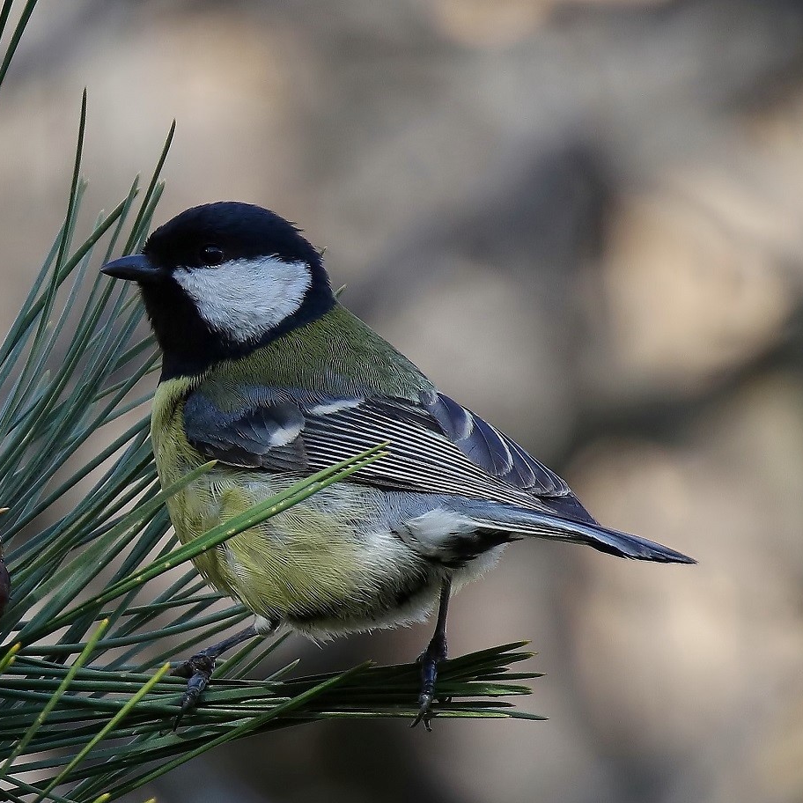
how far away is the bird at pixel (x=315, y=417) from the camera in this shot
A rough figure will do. The depth is 39 cm.
